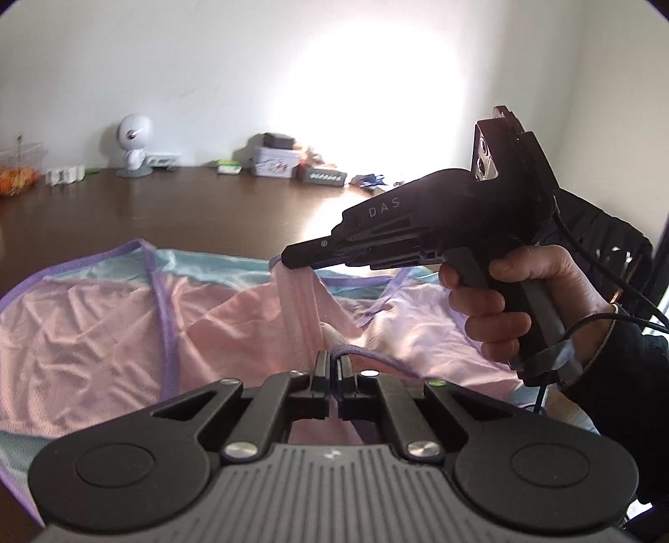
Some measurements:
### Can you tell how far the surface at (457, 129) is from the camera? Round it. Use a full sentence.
Along the camera's viewing axis, the surface at (457, 129) is 85 centimeters out.

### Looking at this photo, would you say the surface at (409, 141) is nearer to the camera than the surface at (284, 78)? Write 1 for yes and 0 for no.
0

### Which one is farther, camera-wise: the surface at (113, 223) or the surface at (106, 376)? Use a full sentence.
Looking at the surface at (113, 223) and the surface at (106, 376), the one further back is the surface at (113, 223).

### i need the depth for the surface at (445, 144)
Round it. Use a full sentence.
The distance between the lens and the surface at (445, 144) is 87 centimeters.

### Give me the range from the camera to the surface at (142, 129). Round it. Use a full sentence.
Relative to the camera, the surface at (142, 129) sits at a depth of 49 centimeters.

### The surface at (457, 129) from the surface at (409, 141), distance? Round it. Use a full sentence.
In the real scene, the surface at (457, 129) and the surface at (409, 141) are separated by 19 centimeters, point to point.

